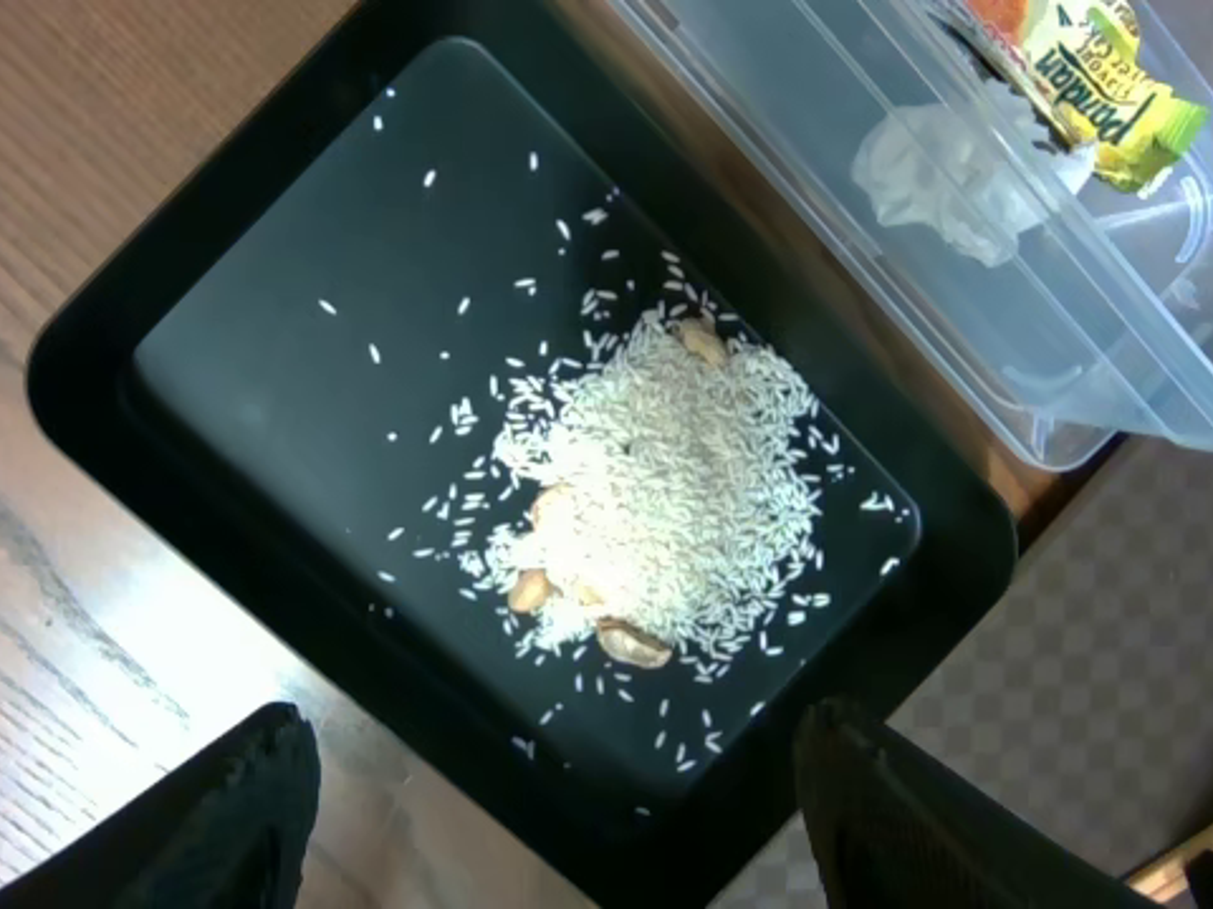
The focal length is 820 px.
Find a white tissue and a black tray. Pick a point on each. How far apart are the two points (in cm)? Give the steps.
White tissue: pixel (933, 172), depth ≈ 23.9 cm
Black tray: pixel (216, 395), depth ≈ 27.0 cm
Difference in the image plane ≈ 23.1 cm
Depth difference = 27.0 - 23.9 = 3.1 cm
Distance = sqrt(difference in the image plane^2 + depth difference^2) = sqrt(23.1^2 + 3.1^2) = 23.3 cm
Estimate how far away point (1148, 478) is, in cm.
31.3
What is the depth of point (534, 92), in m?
0.271
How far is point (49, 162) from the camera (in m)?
0.260
